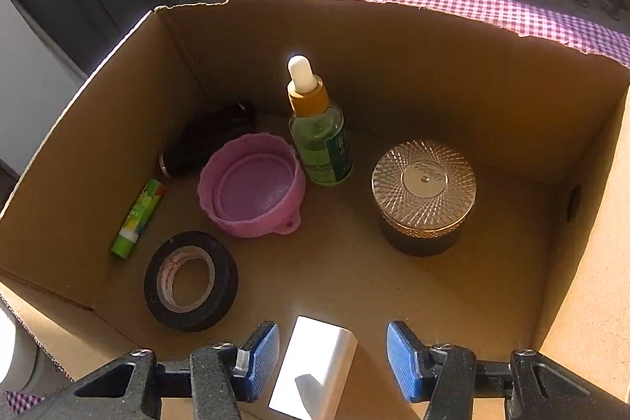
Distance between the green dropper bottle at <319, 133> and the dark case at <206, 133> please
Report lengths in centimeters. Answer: ~11.1 cm.
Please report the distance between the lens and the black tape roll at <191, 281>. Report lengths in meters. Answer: ~0.227 m.
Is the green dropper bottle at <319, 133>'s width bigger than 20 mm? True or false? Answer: True.
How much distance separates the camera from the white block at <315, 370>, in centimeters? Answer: ~12.9 cm.
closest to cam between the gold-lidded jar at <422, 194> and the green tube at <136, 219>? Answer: The gold-lidded jar.
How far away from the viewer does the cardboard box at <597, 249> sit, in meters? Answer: ~0.134 m.
